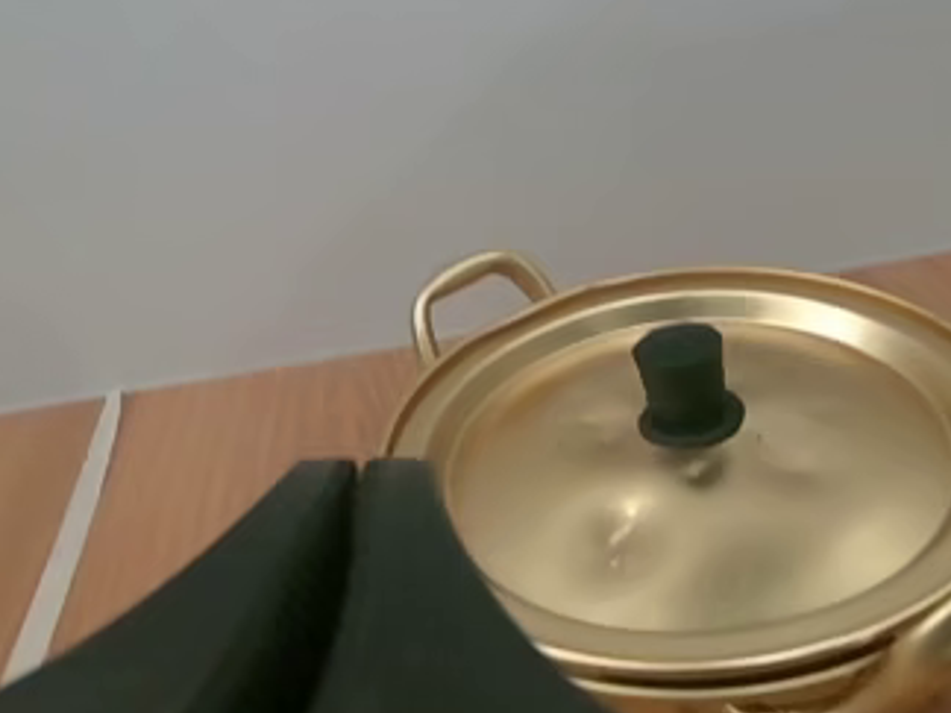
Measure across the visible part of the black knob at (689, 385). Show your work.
Actual span ≈ 3.2 cm
Edge pixels: (684, 323), (695, 446)
Span in pixels = √((695 − 684)² + (446 − 323)²) = 123 px
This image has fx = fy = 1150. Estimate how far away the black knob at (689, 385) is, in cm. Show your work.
Depth = focal length × actual span / span in pixels = 1150 × 3.2 / 123 = 29.9 cm
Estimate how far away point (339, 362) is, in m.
0.52
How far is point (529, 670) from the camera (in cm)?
7.8
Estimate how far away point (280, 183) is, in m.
0.48
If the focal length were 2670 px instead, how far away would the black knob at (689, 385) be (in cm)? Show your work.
Depth = focal length × actual span / span in pixels = 2670 × 3.2 / 123 = 69.5 cm
